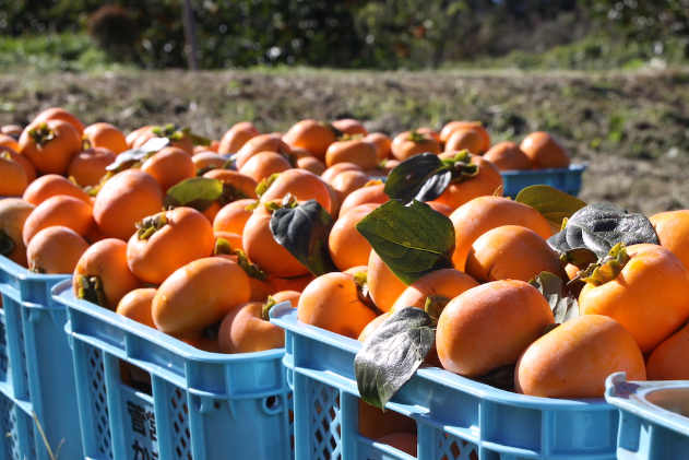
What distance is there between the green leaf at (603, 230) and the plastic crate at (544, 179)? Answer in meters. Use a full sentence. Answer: distance from the green leaf at (603, 230) to the plastic crate at (544, 179) is roughly 0.707 m
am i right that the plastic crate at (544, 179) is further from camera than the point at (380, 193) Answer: Yep
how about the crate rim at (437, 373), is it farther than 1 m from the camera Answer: Nope
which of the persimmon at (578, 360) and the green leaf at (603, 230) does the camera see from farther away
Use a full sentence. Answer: In terms of distance to the camera, between the persimmon at (578, 360) and the green leaf at (603, 230) the larger belongs to the green leaf.
